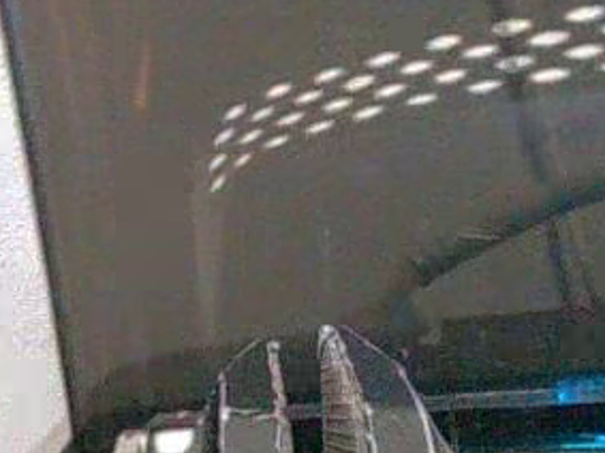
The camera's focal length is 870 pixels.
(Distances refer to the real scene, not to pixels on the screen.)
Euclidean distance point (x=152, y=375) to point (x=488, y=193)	16 centimetres
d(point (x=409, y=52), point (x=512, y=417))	15 centimetres
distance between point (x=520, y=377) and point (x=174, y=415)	14 centimetres
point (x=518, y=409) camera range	35 centimetres
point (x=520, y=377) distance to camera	36 centimetres
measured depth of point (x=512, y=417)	35 centimetres
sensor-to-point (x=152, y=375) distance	37 centimetres
